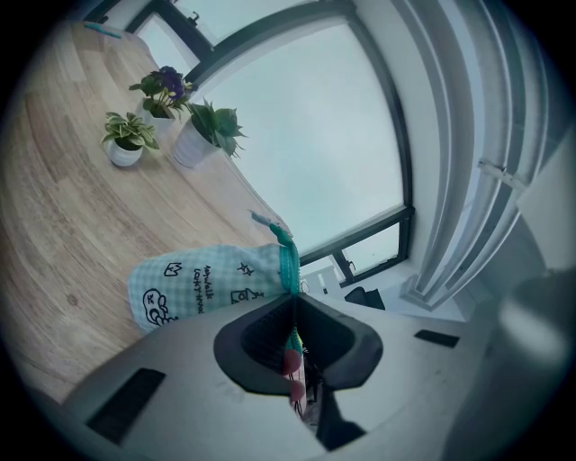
estimated depth of the surface at (364, 208)	112.4 cm
camera range to the surface at (223, 137)	23.6 cm
the surface at (242, 111) depth (from camera)	64.5 cm
depth at the surface at (196, 174)	29.4 cm
distance from camera to the surface at (349, 202)	107.8 cm
far object the surface at (262, 108) vs the surface at (389, 272)	the surface at (389, 272)
